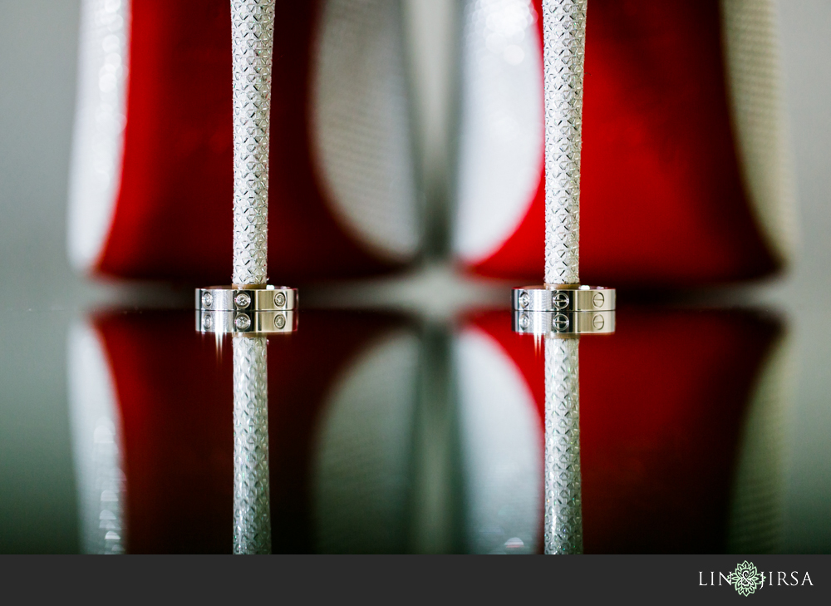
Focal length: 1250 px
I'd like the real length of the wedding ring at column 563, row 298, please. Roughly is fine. roughly 2 cm
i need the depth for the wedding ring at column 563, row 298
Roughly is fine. roughly 25 cm
